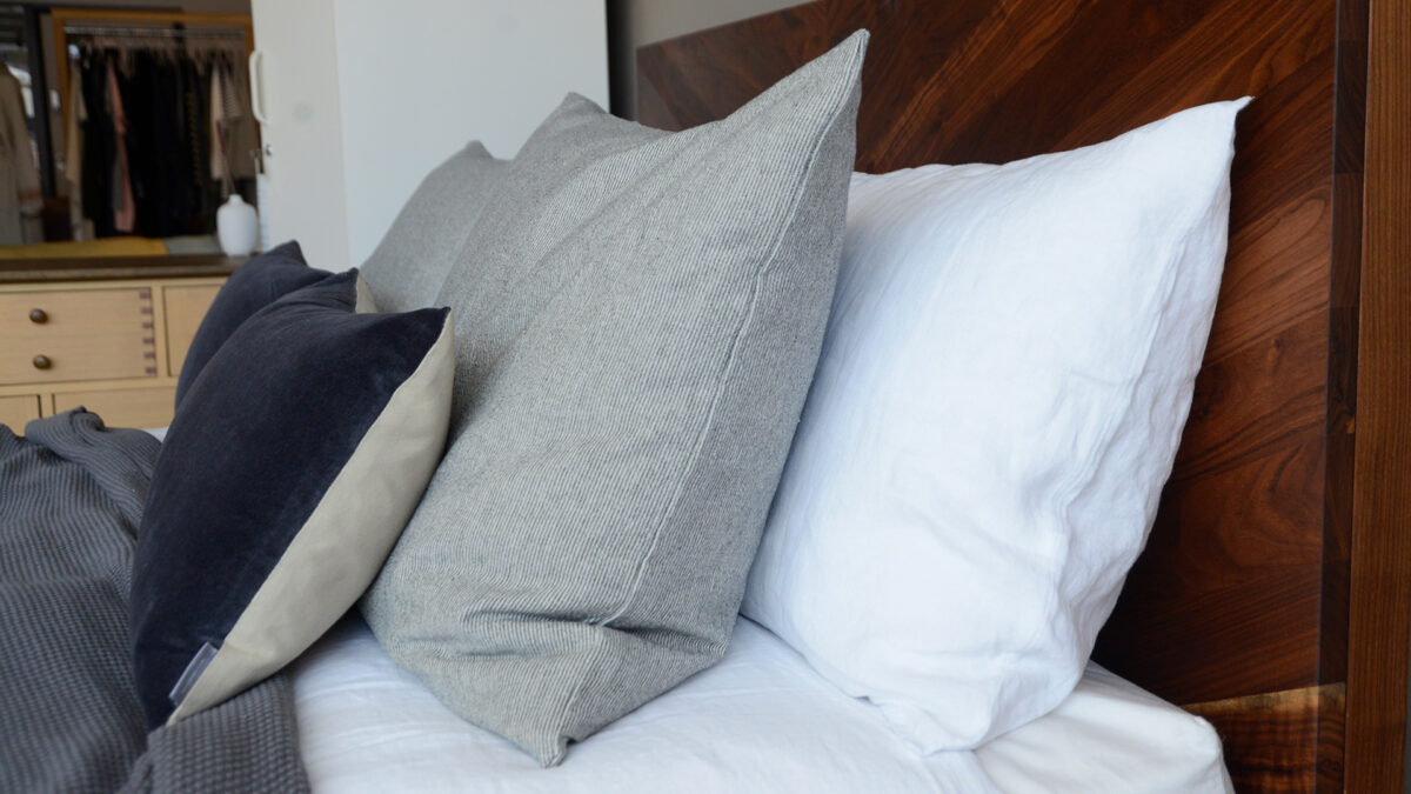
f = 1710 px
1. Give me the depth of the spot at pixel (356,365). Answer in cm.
136.4
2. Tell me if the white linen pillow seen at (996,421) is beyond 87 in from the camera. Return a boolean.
False
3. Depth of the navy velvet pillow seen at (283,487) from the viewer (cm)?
134.9
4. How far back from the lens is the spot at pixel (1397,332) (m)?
1.336
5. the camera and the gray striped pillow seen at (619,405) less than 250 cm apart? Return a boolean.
True
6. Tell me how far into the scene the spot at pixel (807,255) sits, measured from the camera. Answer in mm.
1346
